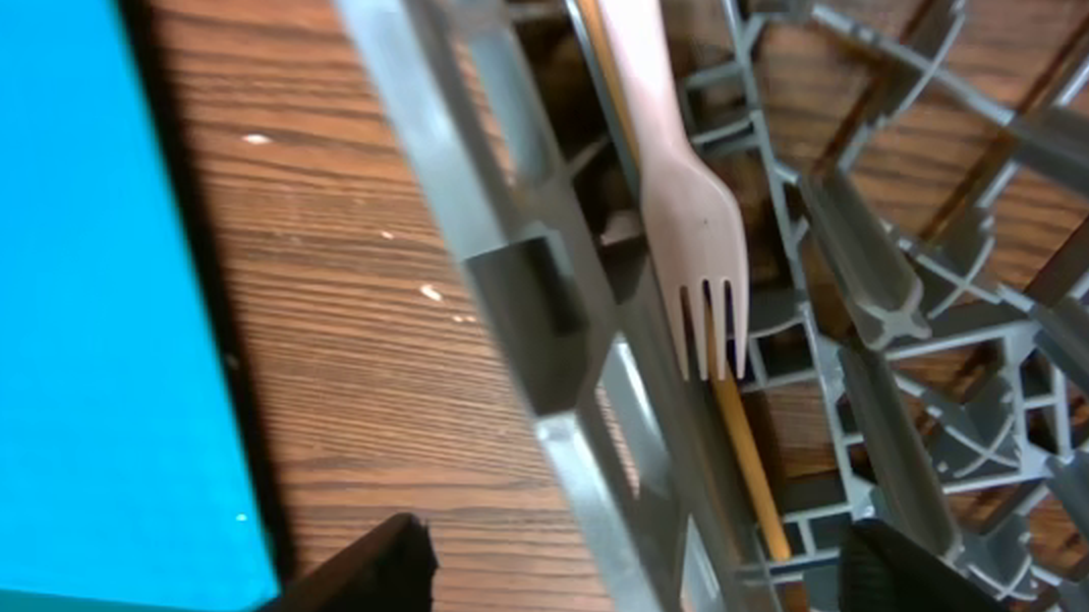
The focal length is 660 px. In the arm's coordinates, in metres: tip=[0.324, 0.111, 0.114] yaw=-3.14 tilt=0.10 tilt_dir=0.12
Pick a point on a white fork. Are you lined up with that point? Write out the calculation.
White fork: pixel (686, 200)
Spot straight below the gripper: (665, 311)
Gap right in the picture ≈ 0.004 m
Gap up in the picture ≈ 0.028 m
Picture right, in the arm's axes = (cos(yaw), sin(yaw)) = (cos(-3.14), sin(-3.14)) = (-1.000, -0.002)
Picture up, in the arm's axes = (-sin(yaw), cos(yaw)) = (0.002, -1.000)
Move = gap right × picture right + gap up × picture up = 0.004 × (-1.000, -0.002) + 0.028 × (0.002, -1.000) = (-0.004, -0.028) m
Goal = tip + move = (0.324, 0.111) + (-0.004, -0.028) = (0.320, 0.083) m
Distance to move = √((-0.004)² + (-0.028)²) = 0.028 m
Lined up (within 0.02 m)? 0.028 ≥ 0.02, so no
